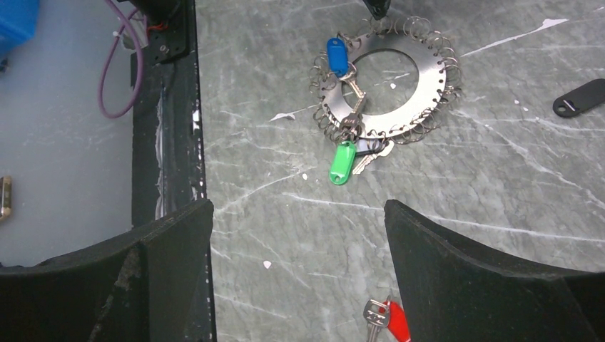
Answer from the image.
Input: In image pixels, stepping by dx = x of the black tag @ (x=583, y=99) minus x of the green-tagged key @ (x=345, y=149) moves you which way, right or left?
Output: right
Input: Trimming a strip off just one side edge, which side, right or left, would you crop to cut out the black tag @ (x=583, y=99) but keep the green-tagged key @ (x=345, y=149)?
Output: right
